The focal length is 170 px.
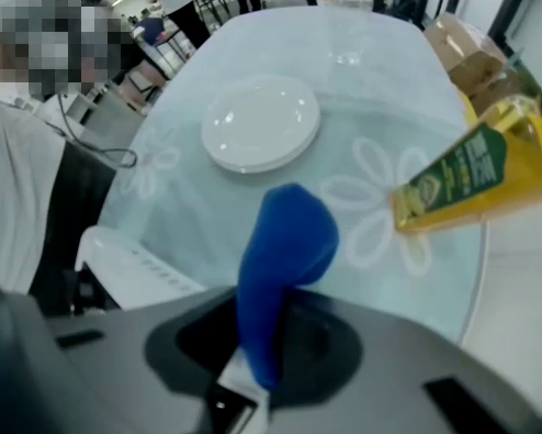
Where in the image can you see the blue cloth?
(285, 248)

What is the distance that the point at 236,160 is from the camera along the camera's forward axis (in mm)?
177

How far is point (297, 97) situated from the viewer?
0.583 feet

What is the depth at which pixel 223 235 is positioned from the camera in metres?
0.180

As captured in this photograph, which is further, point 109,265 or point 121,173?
point 121,173

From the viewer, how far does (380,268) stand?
14.6cm

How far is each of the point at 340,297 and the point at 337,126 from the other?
19.0cm

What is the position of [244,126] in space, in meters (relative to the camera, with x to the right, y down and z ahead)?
(-0.033, -0.115, 0.189)

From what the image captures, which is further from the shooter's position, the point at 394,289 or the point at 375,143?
the point at 375,143

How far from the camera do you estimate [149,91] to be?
5.024 ft

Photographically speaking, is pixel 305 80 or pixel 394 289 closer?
pixel 394 289

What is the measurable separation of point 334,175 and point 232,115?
15.4 cm

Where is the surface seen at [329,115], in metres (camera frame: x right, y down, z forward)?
(0.078, -0.128, 0.185)

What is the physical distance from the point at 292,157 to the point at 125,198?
0.938 feet

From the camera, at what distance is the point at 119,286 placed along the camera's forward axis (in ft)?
0.338

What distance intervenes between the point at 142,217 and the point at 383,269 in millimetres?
318

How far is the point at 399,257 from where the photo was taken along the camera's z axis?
0.473 ft

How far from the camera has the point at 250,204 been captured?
0.181m

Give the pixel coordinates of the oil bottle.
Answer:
(471, 175)
